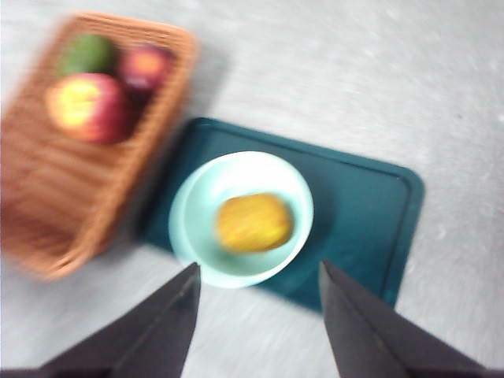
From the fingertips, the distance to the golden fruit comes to 374 millimetres.
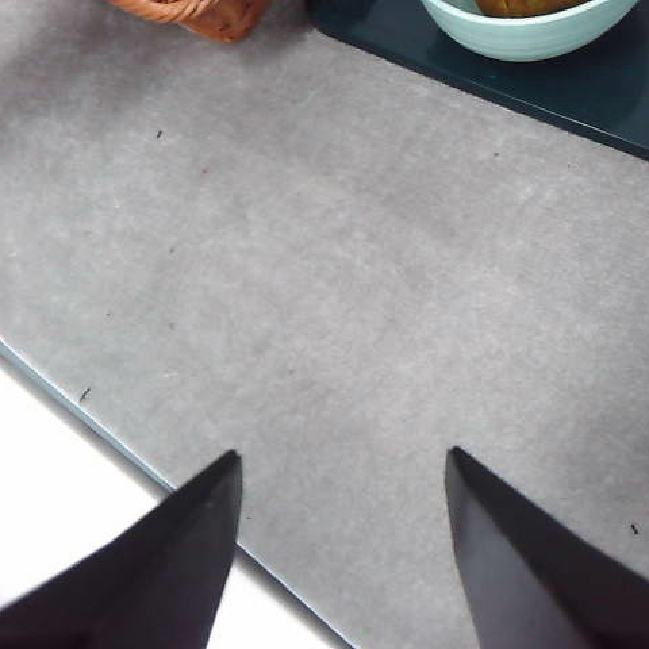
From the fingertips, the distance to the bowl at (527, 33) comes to 217 millimetres.
